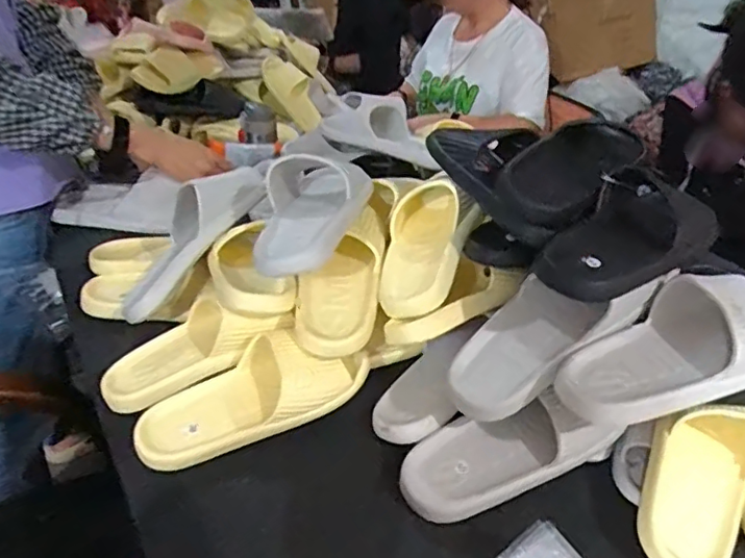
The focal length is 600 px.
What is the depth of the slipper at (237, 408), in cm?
63.3
